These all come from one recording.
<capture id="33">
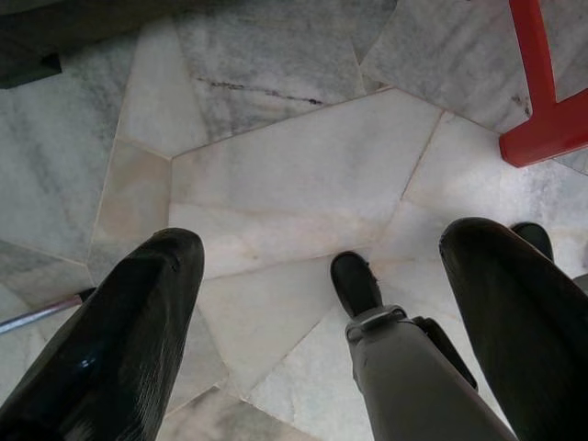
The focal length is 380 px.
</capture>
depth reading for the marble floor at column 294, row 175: 64.9 cm
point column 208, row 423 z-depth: 69.0 cm
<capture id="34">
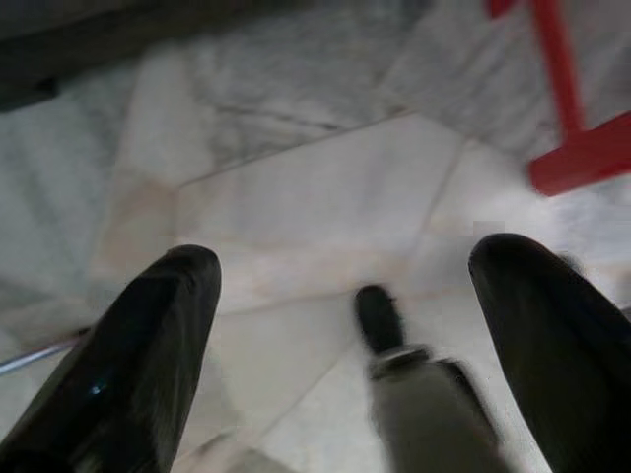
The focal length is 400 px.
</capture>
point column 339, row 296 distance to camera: 65.1 cm
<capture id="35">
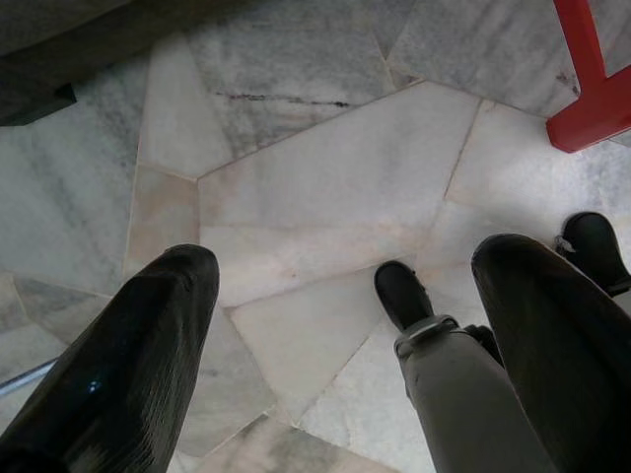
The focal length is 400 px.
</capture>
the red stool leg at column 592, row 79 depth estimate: 48.0 cm
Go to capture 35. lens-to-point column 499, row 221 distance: 62.0 cm
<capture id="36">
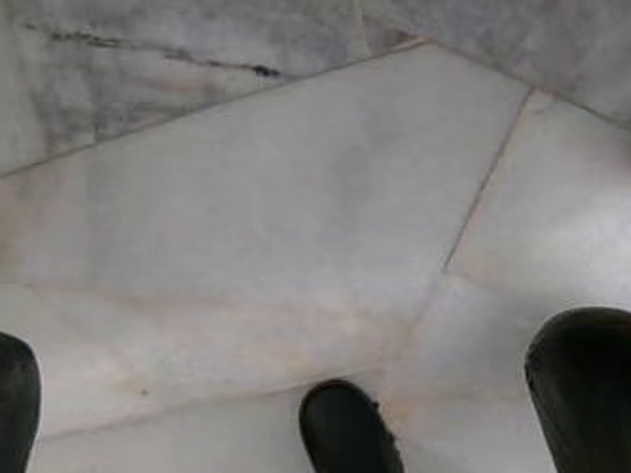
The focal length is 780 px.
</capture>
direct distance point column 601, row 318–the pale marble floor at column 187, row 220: 57.0 cm
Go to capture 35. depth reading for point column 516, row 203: 61.5 cm
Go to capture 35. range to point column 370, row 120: 63.1 cm
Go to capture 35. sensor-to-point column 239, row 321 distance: 68.8 cm
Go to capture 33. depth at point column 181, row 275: 8.3 cm
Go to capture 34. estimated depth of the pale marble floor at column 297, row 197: 65.1 cm
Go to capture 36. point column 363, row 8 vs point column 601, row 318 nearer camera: point column 601, row 318
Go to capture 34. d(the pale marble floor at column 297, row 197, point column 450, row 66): 31.4 cm
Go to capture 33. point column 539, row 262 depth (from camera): 7.4 cm
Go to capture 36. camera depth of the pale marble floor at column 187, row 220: 64.8 cm
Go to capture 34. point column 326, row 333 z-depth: 65.4 cm
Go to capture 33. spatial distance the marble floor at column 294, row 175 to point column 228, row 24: 28.3 cm
